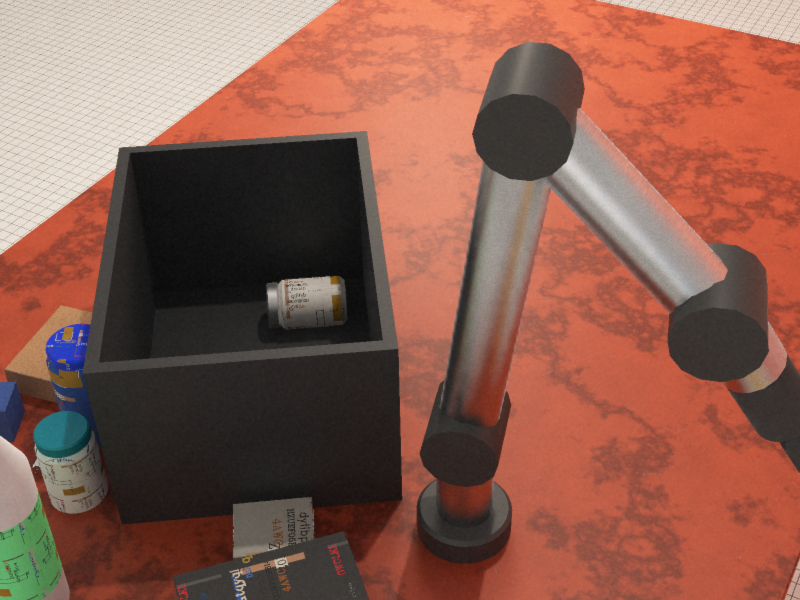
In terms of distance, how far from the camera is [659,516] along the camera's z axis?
49.12 inches

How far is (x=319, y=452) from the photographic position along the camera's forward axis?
1.212 meters

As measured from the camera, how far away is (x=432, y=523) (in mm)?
1201

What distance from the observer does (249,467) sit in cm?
121.6

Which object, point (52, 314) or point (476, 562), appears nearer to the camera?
point (476, 562)

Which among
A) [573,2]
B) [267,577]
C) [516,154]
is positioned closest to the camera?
[516,154]

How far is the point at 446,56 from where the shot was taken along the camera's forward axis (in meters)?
2.038

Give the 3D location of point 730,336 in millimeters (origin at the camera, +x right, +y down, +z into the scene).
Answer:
(251, 28, 895)

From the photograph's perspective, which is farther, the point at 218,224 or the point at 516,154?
the point at 218,224

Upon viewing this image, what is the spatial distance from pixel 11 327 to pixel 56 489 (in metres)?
0.342

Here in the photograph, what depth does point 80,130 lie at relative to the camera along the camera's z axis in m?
3.500

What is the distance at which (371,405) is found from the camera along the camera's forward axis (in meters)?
1.176

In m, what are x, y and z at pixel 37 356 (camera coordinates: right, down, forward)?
(-0.433, 0.068, 1.406)

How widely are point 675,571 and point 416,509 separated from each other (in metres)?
0.270

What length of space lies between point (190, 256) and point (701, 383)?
65.8 cm

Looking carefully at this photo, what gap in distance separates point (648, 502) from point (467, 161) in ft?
2.271

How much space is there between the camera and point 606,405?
4.516 ft
